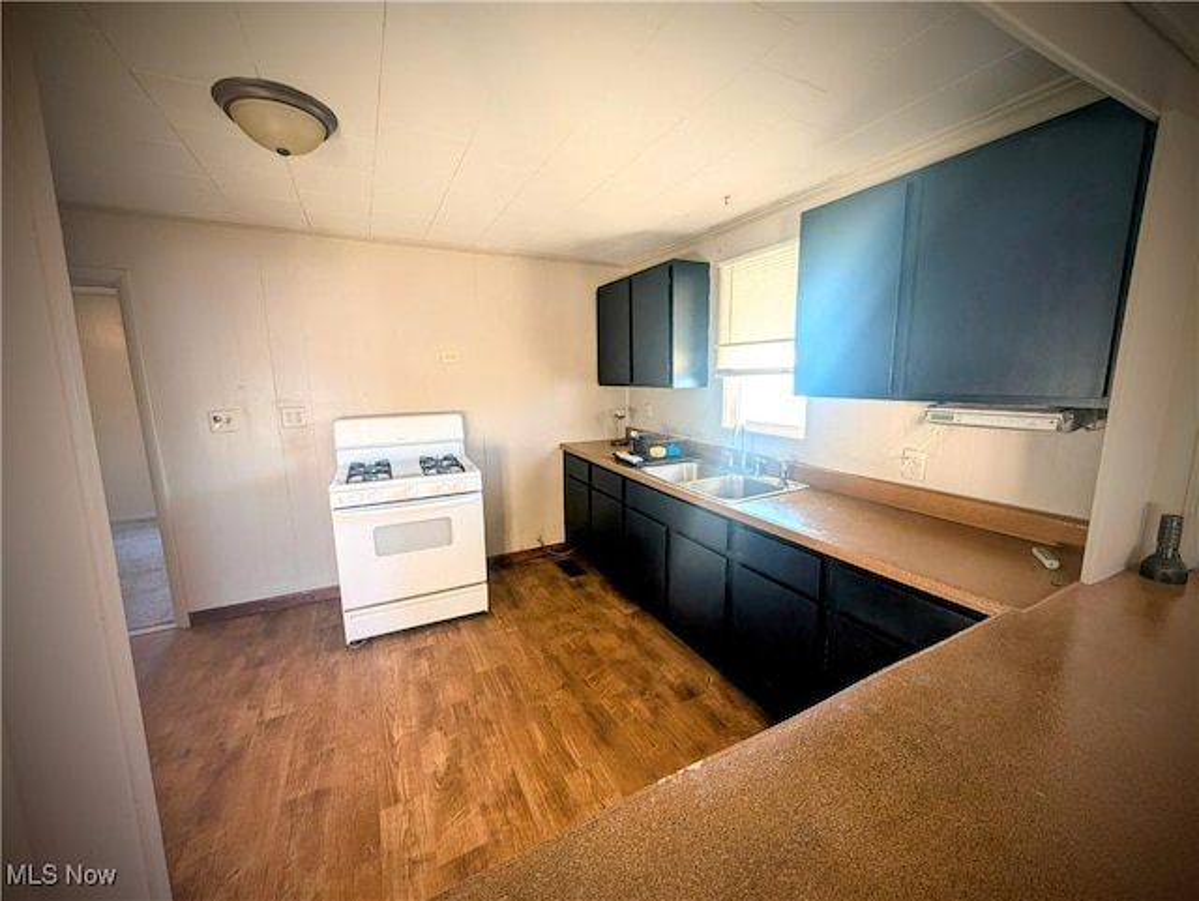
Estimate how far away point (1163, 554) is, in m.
1.22
